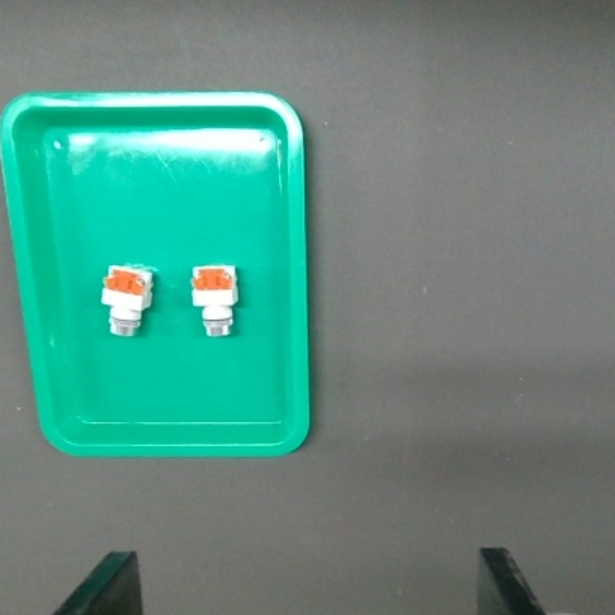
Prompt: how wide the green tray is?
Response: Roughly 26.3 centimeters

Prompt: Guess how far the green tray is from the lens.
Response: Roughly 53.8 centimeters

